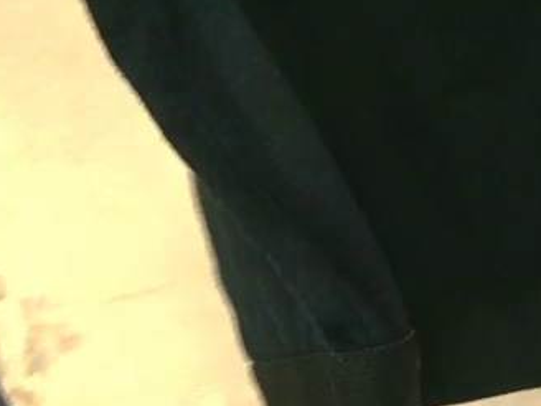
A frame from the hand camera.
Input: Judging from the image, how far is the point at (45, 60) from the point at (5, 88)?
[A] 26 millimeters [B] 52 millimeters
Output: A
Input: The point at (149, 134) is how far from the camera?
[A] 2735 millimeters [B] 314 millimeters [C] 1329 millimeters [D] 646 millimeters
Output: B
Input: Estimate how far from the lens the point at (451, 91) is.
[A] 247 millimeters [B] 162 millimeters
Output: A
Input: I want to know how far the point at (375, 205) is from the point at (4, 245).
[A] 186 millimeters [B] 125 millimeters
Output: A
Input: Estimate the distance between the camera and the point at (5, 88).
[A] 1097 millimeters [B] 618 millimeters [C] 348 millimeters
Output: C
Input: Is the point at (355, 14) at a shallower depth than the point at (45, 60)?
[A] No [B] Yes
Output: B
Input: Give me the depth of the point at (4, 245).
[A] 356 millimeters [B] 830 millimeters [C] 233 millimeters [D] 544 millimeters
Output: A
